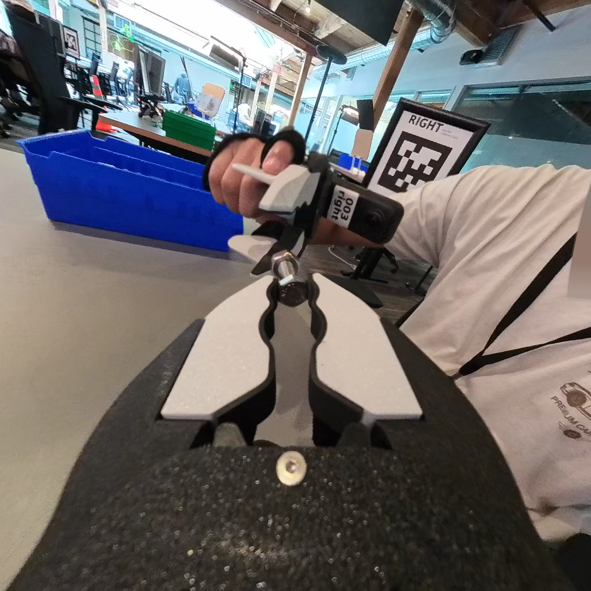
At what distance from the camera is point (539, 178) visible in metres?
0.355

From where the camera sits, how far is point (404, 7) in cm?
355.2

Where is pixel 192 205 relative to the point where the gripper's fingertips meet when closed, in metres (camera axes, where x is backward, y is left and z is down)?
(-0.250, 0.162, -0.133)

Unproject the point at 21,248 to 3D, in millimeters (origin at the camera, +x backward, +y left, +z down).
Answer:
(-303, 335, -57)

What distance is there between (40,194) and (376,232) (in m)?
0.454

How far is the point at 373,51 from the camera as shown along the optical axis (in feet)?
14.832

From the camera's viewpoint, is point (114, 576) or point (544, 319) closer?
point (114, 576)

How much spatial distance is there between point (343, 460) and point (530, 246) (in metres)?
0.441

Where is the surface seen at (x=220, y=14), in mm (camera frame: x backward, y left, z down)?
(-4870, 1472, -5522)

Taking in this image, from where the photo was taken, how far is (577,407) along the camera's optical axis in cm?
27.8

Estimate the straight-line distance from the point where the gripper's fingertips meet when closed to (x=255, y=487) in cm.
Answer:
10.7

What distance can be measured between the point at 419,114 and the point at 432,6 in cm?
376.3

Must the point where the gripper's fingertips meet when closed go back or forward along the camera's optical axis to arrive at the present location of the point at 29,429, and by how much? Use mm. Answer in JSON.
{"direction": "forward", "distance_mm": 24}

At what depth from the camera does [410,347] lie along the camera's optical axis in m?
0.082

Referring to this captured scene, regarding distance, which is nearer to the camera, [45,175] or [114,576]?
[114,576]

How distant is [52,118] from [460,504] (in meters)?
2.433

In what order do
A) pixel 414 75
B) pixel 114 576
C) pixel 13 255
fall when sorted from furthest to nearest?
pixel 414 75, pixel 13 255, pixel 114 576

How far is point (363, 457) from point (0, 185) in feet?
2.109

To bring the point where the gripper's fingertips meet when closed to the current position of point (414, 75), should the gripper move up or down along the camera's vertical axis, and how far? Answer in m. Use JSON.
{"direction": "up", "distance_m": 3.928}

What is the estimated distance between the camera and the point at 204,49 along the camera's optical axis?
2.122 meters

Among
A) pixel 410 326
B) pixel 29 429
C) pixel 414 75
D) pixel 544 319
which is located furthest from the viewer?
pixel 414 75

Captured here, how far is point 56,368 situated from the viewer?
8.03 inches

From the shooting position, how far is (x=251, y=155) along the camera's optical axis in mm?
225

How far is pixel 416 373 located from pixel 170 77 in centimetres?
666.0

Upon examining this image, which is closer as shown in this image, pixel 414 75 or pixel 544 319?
pixel 544 319

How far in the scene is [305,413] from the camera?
245 mm

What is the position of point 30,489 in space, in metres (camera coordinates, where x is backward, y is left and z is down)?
(-0.146, 0.155, 0.114)
